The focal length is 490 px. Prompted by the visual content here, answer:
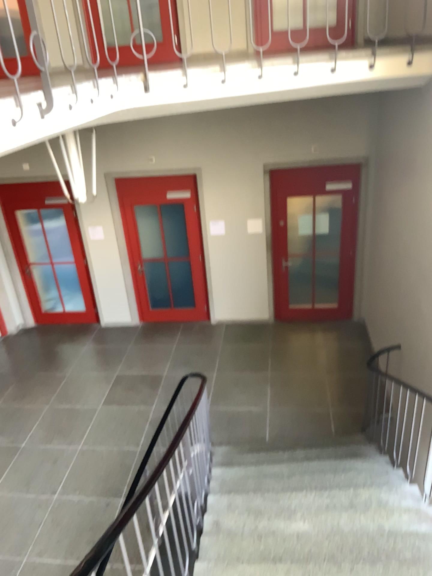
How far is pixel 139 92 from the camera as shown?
132 inches

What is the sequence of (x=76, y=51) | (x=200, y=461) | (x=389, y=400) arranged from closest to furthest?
(x=76, y=51), (x=200, y=461), (x=389, y=400)

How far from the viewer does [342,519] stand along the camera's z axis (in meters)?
3.35

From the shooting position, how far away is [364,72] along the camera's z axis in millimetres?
3742

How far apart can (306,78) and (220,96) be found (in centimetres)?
69

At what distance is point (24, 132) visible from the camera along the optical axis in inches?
94.8

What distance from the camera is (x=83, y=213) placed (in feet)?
16.3

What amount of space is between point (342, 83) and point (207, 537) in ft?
11.3

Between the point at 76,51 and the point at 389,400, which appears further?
the point at 389,400

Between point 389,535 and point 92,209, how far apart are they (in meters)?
3.84

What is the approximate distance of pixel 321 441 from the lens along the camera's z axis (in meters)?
5.00

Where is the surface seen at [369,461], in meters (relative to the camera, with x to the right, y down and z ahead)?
(1.38, 1.59, 4.41)

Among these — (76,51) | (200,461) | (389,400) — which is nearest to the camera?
(76,51)

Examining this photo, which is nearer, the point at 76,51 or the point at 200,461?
the point at 76,51

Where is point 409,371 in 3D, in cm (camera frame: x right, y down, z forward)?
(162, 71, 408)

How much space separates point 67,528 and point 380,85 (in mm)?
4626

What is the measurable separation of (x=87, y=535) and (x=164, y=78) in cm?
392

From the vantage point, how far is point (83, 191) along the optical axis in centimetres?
434

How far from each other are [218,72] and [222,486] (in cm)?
329

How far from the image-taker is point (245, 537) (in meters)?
3.13

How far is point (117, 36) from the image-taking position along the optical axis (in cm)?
320

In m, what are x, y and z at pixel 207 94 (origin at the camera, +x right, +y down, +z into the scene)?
(-0.07, -1.42, 3.59)
